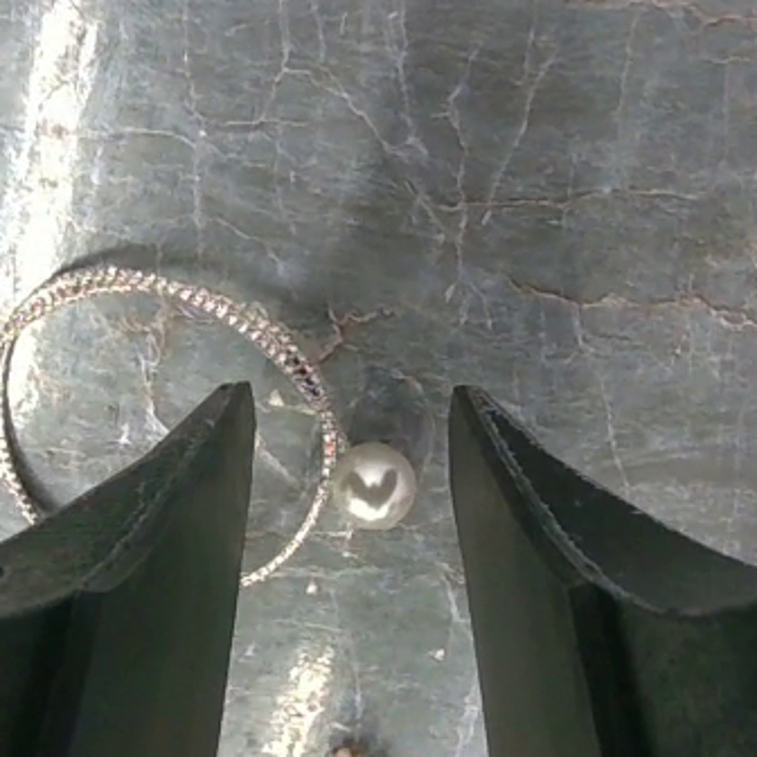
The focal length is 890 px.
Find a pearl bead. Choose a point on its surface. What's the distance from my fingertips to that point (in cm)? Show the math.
Where the fingertips would meet: at (349, 405), depth ≈ 14.9 cm
Pearl bead: at (372, 481), depth ≈ 16.9 cm
Ahead = object depth - fingertip depth = 16.9 - 14.9 = 2.0 cm
Right of the fingertips ≈ 0.4 cm
Down from the fingertips ≈ 1.7 cm
Total distance = √(ahead² + right² + down²) = √(2.0² + 0.4² + 1.7²) = 2.7 cm
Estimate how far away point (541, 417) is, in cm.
16.4
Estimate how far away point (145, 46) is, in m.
0.143
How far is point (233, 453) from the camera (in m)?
0.124
